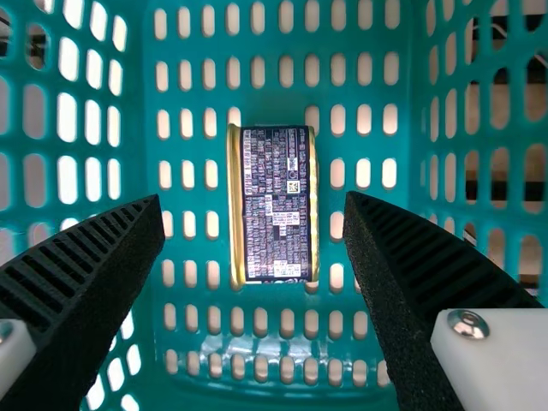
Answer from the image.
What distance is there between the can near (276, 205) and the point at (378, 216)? 8.3 cm
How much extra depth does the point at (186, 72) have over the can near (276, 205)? 5.3 cm
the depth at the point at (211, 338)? 26.0 cm
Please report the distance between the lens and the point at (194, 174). 25.0 cm
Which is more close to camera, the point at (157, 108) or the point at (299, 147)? The point at (299, 147)
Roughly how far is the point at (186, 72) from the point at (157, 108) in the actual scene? 3.4 cm
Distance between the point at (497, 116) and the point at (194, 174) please 19.0 cm
